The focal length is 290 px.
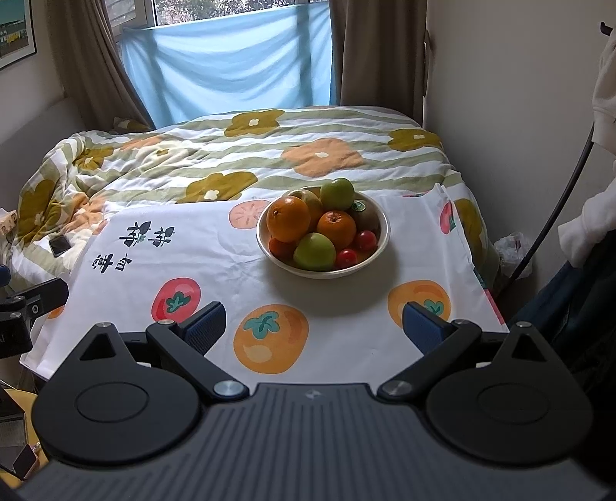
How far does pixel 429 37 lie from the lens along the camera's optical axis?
3.737ft

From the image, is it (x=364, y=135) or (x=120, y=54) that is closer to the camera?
(x=364, y=135)

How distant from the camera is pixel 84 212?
35.27 inches

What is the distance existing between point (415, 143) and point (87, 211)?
1360 millimetres

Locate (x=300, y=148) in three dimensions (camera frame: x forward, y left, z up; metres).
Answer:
(1.076, 0.045, 0.347)

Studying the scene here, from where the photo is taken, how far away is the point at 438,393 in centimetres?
5.2

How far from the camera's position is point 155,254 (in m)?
0.453

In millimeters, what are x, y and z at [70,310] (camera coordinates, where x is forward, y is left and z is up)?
(358, 422, -126)

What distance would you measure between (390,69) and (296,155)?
871 mm

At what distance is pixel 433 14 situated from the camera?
3.342 feet

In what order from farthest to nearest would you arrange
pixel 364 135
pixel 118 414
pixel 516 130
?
pixel 364 135 → pixel 516 130 → pixel 118 414

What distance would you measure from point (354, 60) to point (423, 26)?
1.431ft

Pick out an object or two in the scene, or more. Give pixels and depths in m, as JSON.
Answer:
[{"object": "cream round bowl", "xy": [382, 242], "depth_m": 0.403}, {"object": "green sticker", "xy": [359, 206], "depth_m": 0.445}, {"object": "large orange", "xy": [288, 219], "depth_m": 0.376}, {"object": "yellow-green apple", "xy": [315, 251], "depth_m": 0.377}, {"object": "smaller orange", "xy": [336, 228], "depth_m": 0.407}, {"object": "green apple", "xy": [338, 194], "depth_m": 0.432}]

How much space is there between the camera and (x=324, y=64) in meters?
1.499

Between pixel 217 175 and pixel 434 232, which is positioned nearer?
pixel 434 232

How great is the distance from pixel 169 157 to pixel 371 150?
2.789ft

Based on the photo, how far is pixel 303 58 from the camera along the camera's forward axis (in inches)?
57.47

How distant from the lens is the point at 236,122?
1306 mm
